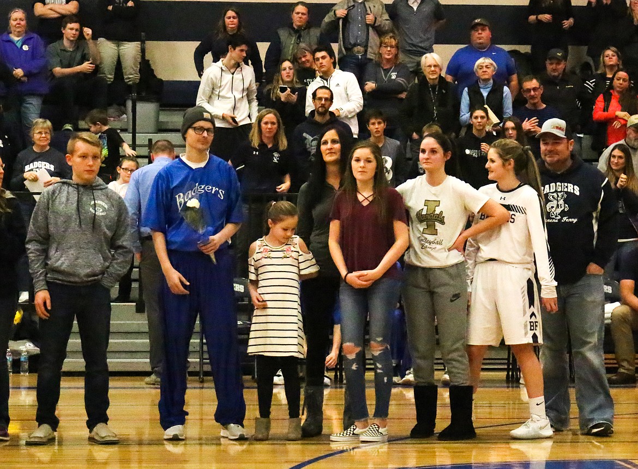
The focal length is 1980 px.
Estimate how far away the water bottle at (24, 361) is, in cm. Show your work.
Opposite edges: (24, 347), (24, 374)
Actual size ≈ 24.9 cm
Apparent size = 374 - 347 = 27 px
Distance = focal length · actual size / apparent size = 1980 · 24.9 / 27 = 1826.0 cm
